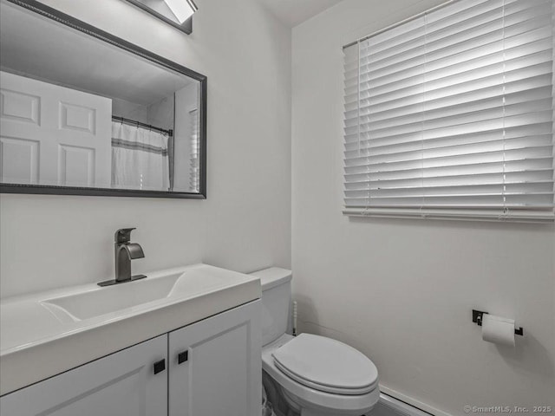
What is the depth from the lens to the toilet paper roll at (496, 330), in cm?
118.8
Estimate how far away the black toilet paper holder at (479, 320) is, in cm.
128.9
